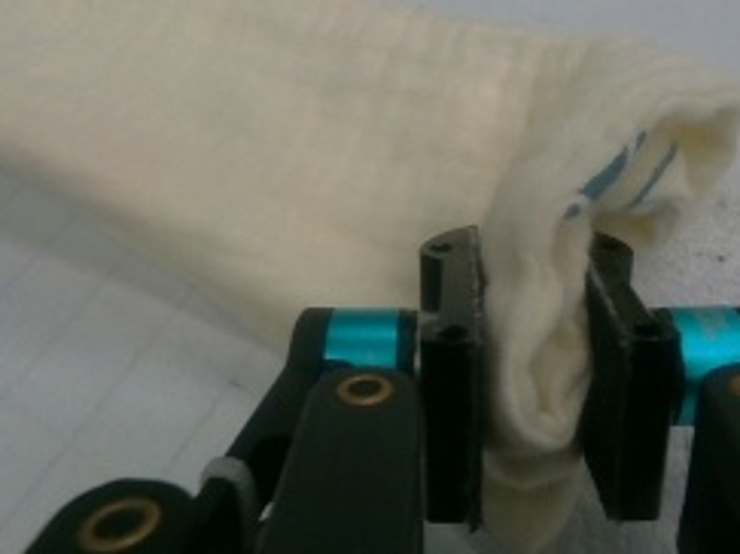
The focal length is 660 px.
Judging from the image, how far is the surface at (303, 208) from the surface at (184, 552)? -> around 6.5 centimeters
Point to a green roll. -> not in view
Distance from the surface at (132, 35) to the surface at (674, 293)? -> around 12.3 centimeters
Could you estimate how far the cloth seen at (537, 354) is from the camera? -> around 8.2 centimeters
